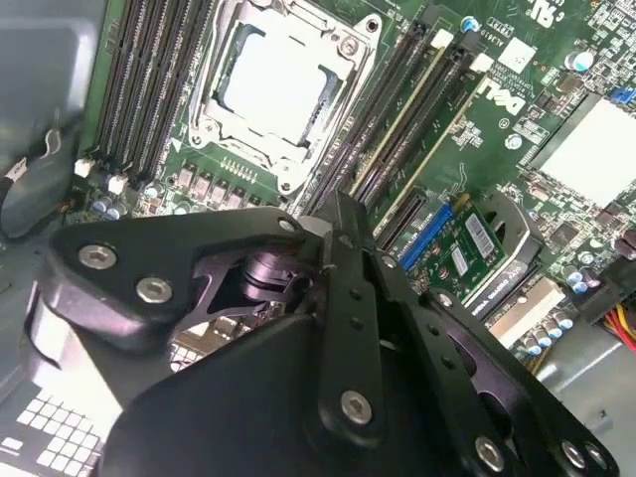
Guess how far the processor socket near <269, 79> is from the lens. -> It's roughly 0.194 m from the lens.
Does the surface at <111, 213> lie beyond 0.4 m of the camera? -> no
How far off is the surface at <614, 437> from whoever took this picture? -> Somewhere near 0.206 m.
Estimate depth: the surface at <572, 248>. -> The camera is 0.230 m from the surface at <572, 248>.
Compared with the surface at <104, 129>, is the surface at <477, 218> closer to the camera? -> yes
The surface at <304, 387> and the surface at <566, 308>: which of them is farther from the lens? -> the surface at <566, 308>
